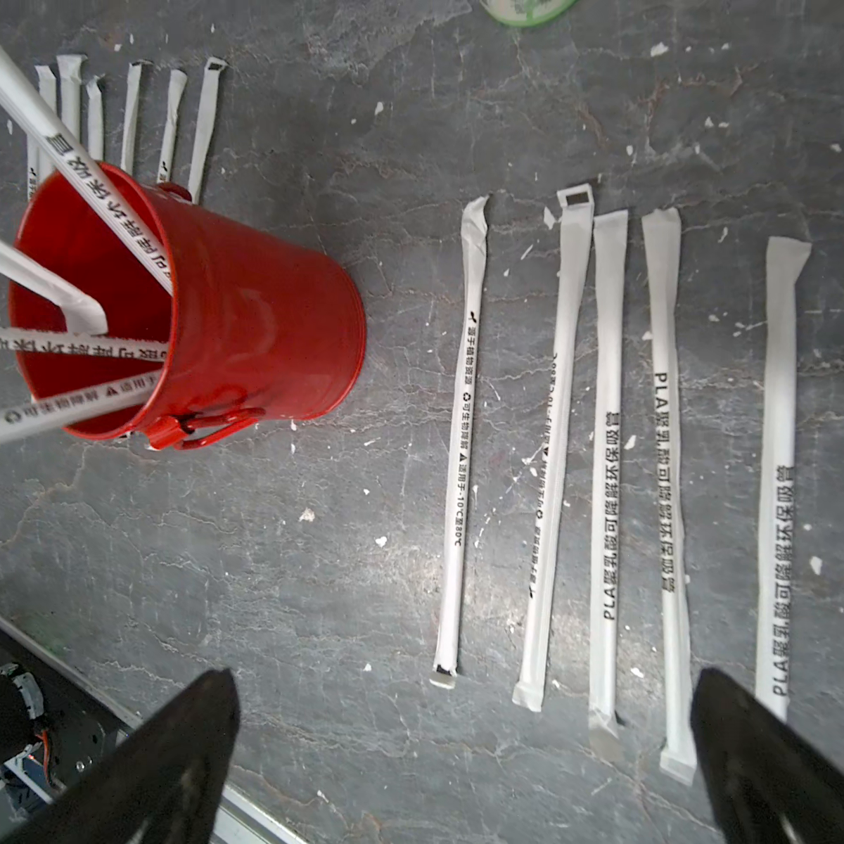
Query: Quick check: fingertips to the red can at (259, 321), along the approach axis, how far? Tell me briefly.
Result: About 5 in.
Query: Gripper-to-red can alignment offset, please. Tell me briefly.
Result: That's 3 in left and 1 in up.
